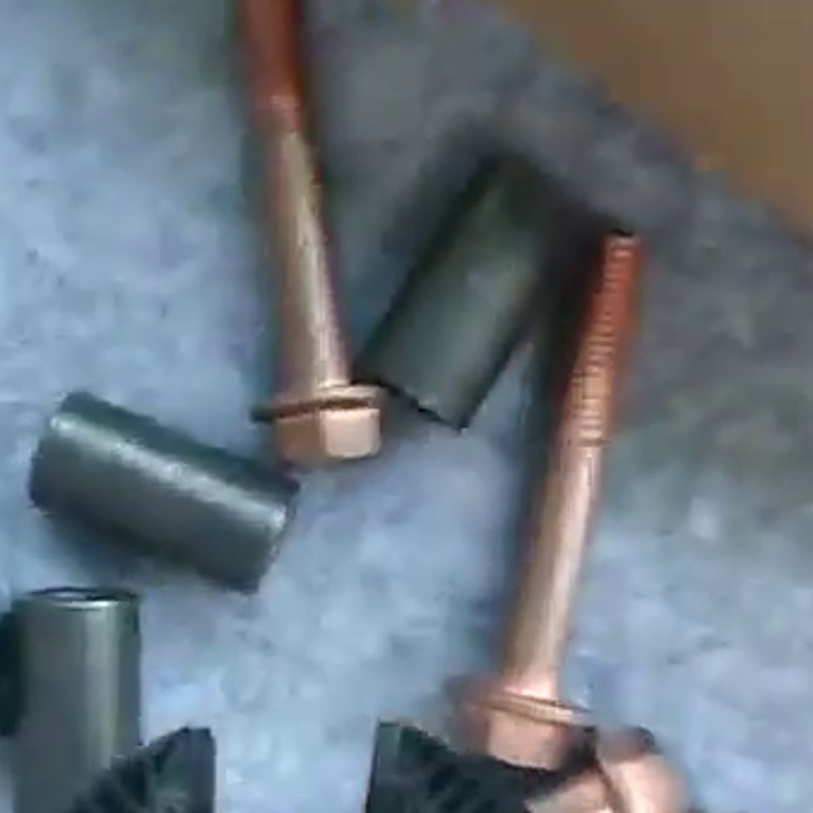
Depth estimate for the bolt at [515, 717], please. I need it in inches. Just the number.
5.8
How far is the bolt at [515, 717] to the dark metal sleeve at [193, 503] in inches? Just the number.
2.1
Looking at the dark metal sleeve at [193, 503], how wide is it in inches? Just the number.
0.6
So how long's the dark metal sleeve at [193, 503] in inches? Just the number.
1.4
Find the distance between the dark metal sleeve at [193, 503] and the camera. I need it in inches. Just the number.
5.8
